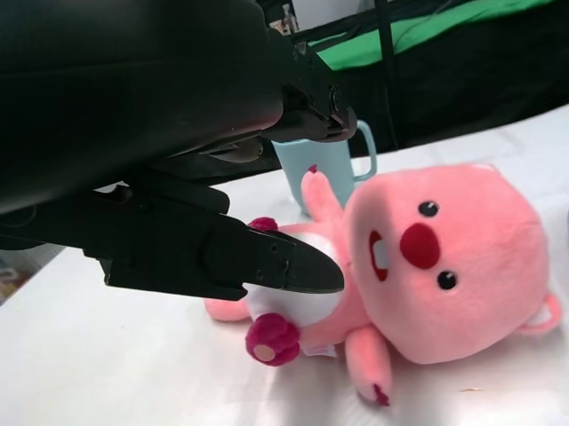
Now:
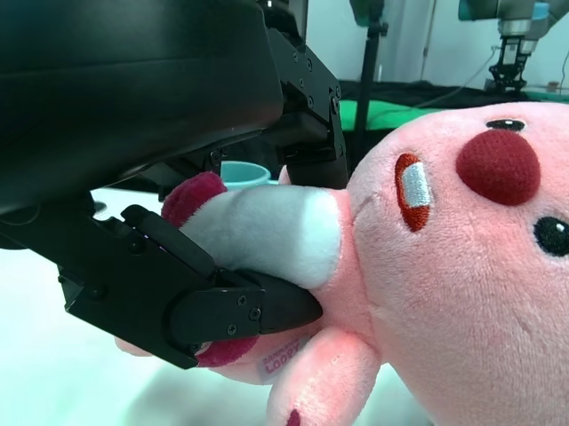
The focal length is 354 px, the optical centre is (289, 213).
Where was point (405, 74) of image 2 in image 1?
out of view
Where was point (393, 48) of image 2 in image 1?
out of view
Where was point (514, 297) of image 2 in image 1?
moved
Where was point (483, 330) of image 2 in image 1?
moved
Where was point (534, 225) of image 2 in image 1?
moved
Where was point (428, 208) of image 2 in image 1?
moved
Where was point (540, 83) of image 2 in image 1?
out of view
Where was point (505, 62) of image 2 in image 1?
out of view
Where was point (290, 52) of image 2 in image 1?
on the gripper
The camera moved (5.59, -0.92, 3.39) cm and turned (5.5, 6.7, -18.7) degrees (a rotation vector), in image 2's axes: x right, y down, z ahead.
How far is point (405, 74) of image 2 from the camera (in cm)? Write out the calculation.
Match in image 1: out of view, so can't triangulate
Estimated depth ≈ 194.1 cm
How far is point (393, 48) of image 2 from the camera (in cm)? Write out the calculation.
Match in image 1: out of view, so can't triangulate
Estimated depth ≈ 186.0 cm
